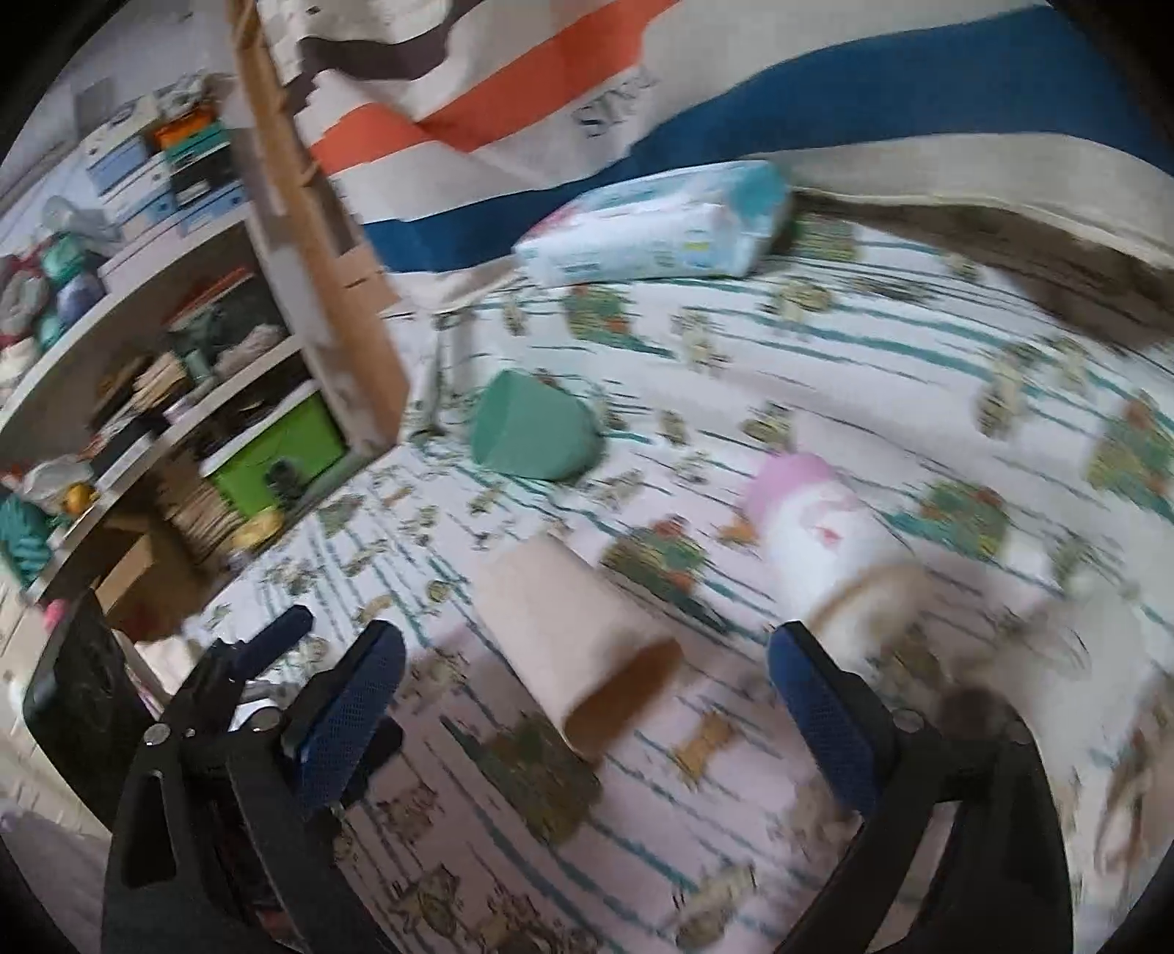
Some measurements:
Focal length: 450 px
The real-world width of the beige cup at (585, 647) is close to 6.3 centimetres.
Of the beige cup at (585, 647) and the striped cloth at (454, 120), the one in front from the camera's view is the beige cup.
